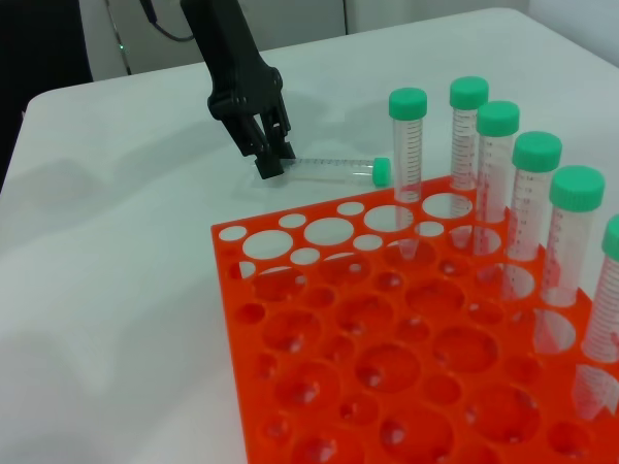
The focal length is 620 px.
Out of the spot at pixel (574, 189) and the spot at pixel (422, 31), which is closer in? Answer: The spot at pixel (574, 189).
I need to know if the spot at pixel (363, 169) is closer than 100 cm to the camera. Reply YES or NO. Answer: YES.
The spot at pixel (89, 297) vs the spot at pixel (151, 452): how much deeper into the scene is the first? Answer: 10.2 cm.
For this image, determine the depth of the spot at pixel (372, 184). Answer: 51.0 cm.
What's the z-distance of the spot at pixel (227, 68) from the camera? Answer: 46.9 cm.
